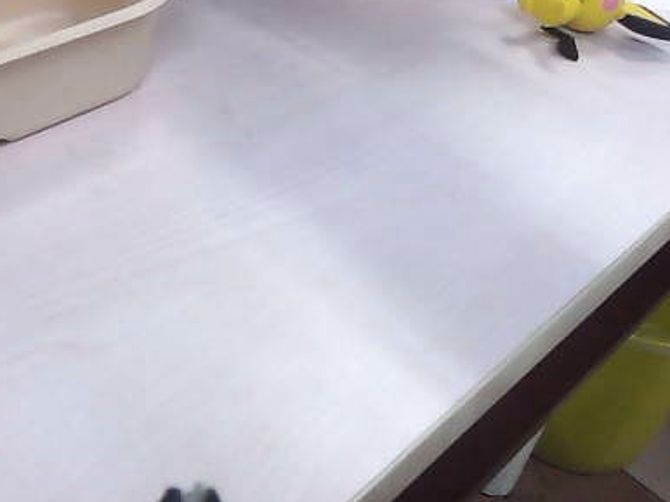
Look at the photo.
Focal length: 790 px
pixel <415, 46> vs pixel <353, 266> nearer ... pixel <353, 266>
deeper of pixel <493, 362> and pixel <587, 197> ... pixel <587, 197>
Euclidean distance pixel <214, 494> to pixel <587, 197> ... 17.8 centimetres
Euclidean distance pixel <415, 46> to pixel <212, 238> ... 15.8 centimetres
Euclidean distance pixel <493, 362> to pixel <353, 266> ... 5.5 centimetres
